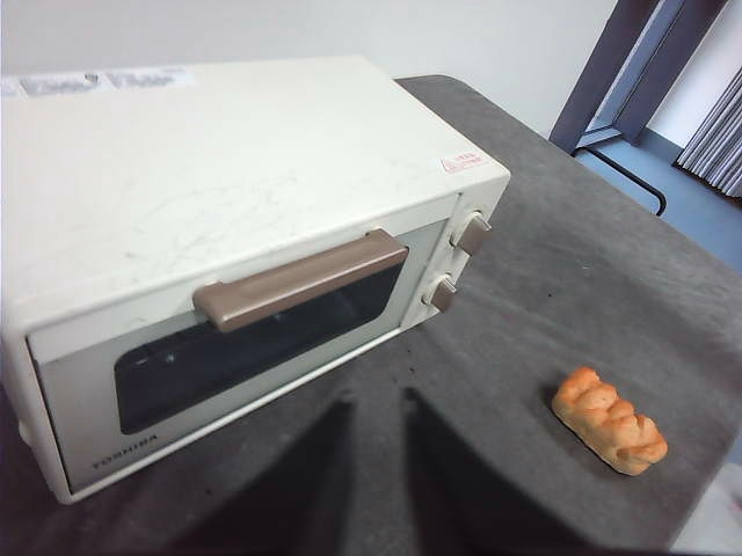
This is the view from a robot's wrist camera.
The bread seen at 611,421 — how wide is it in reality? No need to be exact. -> Looks like 6 centimeters.
